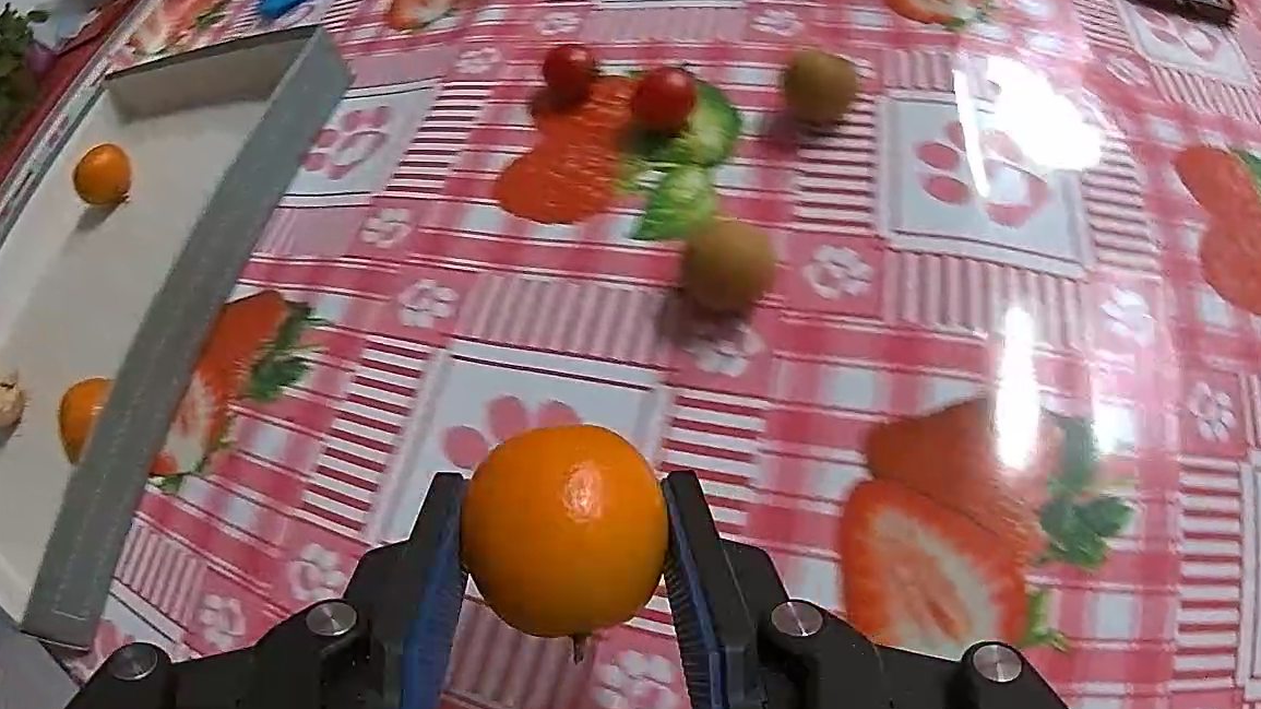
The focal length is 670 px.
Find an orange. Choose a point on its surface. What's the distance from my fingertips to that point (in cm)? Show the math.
Where the fingertips would meet: pixel (569, 504), depth ≈ 12.9 cm
Orange: pixel (563, 531), depth ≈ 9.3 cm
Forward = object depth - fingertip depth = 9.3 - 12.9 = -3.6 cm
Right of the fingertips ≈ -0.1 cm
Down from the fingertips ≈ -0.6 cm
Distance = √(forward² + right² + down²) = √((-3.6)² + (-0.1)² + (-0.6)²) = 3.7 cm
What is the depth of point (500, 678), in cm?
15.0
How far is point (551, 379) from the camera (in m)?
0.190
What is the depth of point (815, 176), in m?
0.202
